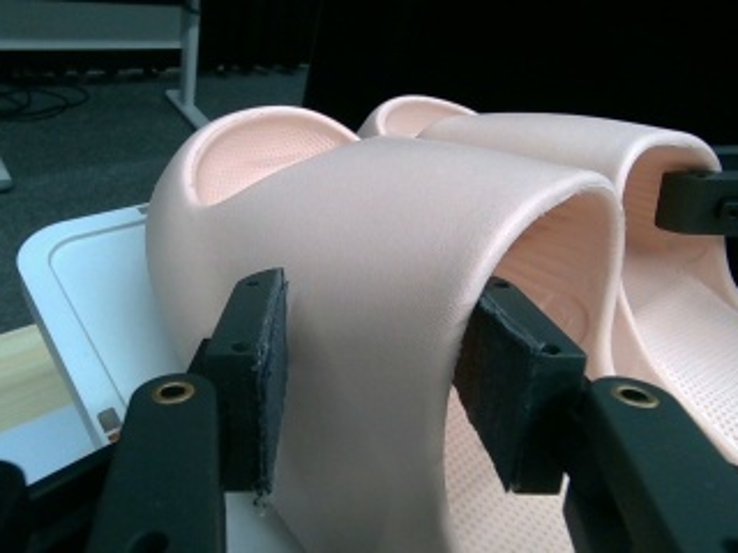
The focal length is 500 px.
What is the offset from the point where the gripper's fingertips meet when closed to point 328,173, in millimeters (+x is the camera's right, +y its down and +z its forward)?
(-10, -33, 9)

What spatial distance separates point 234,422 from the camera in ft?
0.23

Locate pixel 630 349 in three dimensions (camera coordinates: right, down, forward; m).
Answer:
(0.088, 0.025, 0.177)

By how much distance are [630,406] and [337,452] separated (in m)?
0.05

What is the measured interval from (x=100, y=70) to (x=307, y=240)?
7.581 feet

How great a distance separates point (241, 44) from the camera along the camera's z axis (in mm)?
2283

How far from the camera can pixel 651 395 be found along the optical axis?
0.07 metres

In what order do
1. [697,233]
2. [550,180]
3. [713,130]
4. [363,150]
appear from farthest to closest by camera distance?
[713,130] → [697,233] → [363,150] → [550,180]

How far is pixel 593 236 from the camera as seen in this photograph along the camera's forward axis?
0.384 feet

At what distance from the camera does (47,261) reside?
16.2 cm

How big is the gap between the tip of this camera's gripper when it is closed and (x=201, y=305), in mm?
47

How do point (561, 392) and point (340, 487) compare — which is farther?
point (340, 487)

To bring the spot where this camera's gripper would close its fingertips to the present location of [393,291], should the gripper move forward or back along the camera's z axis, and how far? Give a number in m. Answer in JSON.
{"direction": "back", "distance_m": 0.026}

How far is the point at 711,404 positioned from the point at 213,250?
0.553ft

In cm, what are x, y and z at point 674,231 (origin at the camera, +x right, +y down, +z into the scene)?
(11.5, -1.7, 19.8)

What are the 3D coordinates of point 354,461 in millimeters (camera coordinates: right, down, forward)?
(-3, 34, 92)

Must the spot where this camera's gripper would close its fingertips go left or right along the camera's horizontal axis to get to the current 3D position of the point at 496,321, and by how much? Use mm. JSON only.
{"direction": "right", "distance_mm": 20}

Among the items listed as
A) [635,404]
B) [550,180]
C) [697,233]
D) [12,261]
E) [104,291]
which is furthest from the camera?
[12,261]

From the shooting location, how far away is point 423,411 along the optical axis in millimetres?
83

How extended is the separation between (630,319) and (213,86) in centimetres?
236.0

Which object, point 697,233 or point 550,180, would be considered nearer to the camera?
point 550,180

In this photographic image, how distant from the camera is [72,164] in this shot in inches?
60.09

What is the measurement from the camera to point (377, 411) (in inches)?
3.46

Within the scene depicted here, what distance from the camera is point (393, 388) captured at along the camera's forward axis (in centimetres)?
8.6

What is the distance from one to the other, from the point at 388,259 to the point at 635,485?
0.05 metres

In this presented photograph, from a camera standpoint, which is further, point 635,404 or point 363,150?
point 363,150

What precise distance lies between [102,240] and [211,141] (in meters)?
0.06
